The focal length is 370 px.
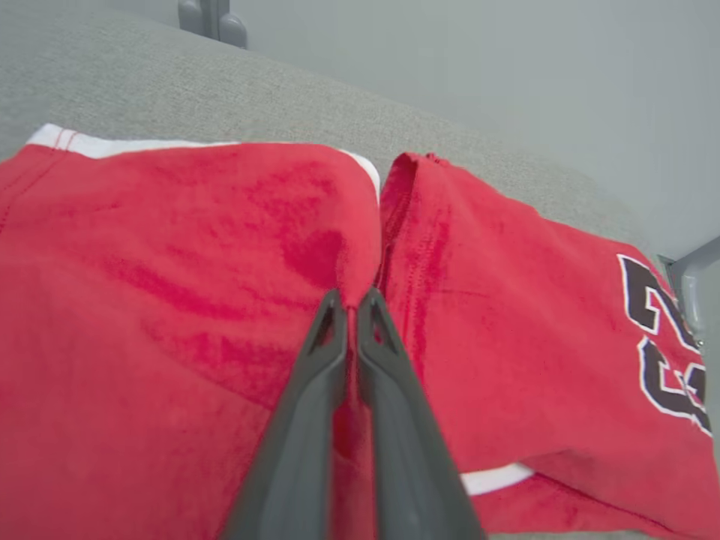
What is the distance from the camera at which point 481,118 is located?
0.589 meters

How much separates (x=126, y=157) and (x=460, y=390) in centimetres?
17.0

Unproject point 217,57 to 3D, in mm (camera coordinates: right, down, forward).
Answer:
(-108, -162, 273)

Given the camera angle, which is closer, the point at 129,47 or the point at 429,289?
the point at 429,289

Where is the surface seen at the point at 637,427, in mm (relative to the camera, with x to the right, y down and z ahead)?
(127, 72, 172)

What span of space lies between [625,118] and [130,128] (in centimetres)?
63.6

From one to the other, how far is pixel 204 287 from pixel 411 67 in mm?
528

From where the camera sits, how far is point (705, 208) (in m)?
0.640

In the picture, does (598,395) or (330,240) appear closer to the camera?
(330,240)

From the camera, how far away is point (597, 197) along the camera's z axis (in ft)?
1.099

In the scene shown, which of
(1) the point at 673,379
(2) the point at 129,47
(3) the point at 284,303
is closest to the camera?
(3) the point at 284,303

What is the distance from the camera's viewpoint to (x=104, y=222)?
136 millimetres

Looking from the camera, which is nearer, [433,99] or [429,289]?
[429,289]

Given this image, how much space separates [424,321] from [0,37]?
32.1 cm

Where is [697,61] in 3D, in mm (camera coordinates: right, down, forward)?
(426, -263, 466)

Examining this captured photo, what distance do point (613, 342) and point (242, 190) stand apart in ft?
0.639

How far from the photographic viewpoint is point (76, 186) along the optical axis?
0.456 ft

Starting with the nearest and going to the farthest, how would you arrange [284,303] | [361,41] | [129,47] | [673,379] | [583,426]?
[284,303], [583,426], [673,379], [129,47], [361,41]

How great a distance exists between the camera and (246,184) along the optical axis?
0.149 metres

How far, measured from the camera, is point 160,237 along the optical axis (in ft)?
0.454

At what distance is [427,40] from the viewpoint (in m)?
0.511

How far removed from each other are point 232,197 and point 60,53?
0.197m

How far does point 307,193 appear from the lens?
0.143 meters
